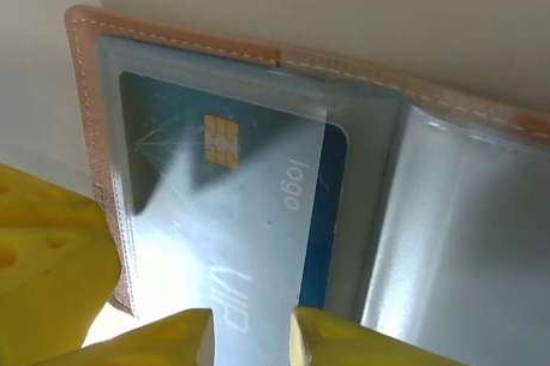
end effector approach offset of the thin credit card seen at (237, 186) - 1.6 cm
fingers-to-thin credit card seen at (237, 186) vertical offset, tool frame - 2.4 cm up
lens-to-card holder seen at (468, 234) distance - 7.8 cm
required vertical fingertip shift to the card holder seen at (468, 234), wrist frame - 2.6 cm up
sideways alignment to the thin credit card seen at (237, 186) - 0.3 cm left
the card holder seen at (468, 234) side relative to gripper (left/right) - Right
